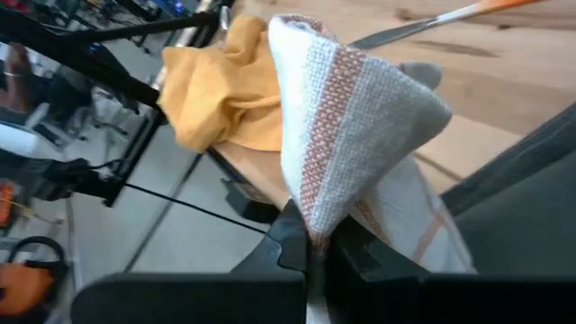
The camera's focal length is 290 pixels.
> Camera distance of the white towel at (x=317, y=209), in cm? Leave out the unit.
8.3
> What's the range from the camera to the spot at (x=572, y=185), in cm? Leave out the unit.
20.0
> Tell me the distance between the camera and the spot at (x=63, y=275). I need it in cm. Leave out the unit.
262.9
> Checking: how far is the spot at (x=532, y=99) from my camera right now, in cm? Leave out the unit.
23.8
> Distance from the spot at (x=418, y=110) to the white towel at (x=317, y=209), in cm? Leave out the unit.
3.8
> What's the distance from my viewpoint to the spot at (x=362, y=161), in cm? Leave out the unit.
8.0
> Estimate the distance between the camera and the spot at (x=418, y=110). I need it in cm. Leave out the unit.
7.7
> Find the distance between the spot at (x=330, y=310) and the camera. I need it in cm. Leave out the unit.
8.6
